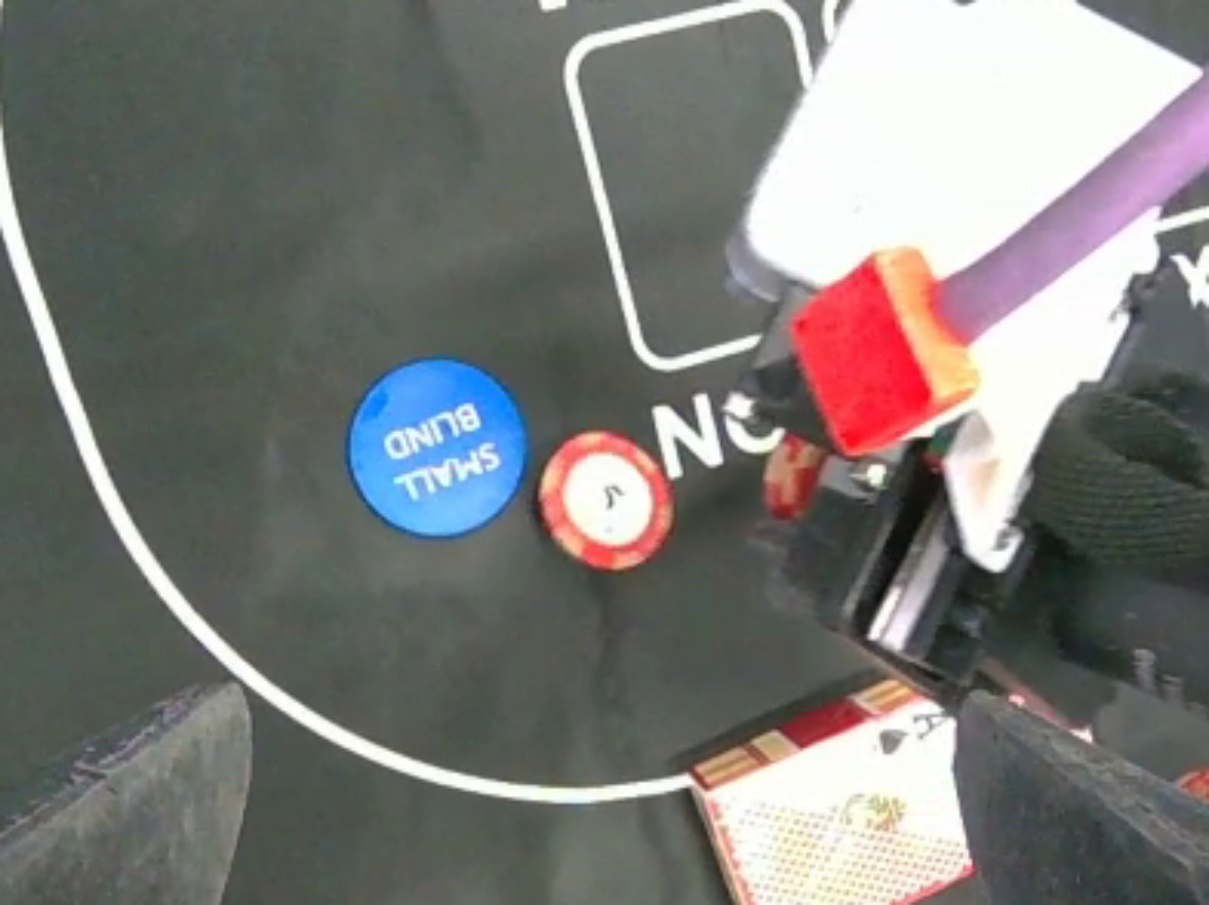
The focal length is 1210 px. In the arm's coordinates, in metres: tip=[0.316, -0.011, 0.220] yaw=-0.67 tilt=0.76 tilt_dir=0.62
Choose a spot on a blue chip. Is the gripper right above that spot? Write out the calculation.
Blue chip: pixel (435, 432)
Spot straight below the gripper: (426, 534)
Offset right in the image ≈ 0.003 m
Offset up in the image ≈ 0.029 m
Image right, in the arm's axes = (cos(yaw), sin(yaw)) = (cos(-0.67), sin(-0.67)) = (0.784, -0.621)
Image up, in the arm's axes = (-sin(yaw), cos(yaw)) = (0.621, 0.784)
Move = offset right · image right + offset up · image up = 0.003 · (0.784, -0.621) + 0.029 · (0.621, 0.784) = (0.020, 0.021) m
Goal = tip + move = (0.316, -0.011) + (0.020, 0.021) = (0.336, 0.010) m
Distance to move = √(0.020² + 0.021²) = 0.029 m
Lined up (within 0.02 m)? 0.029 ≥ 0.02, so no
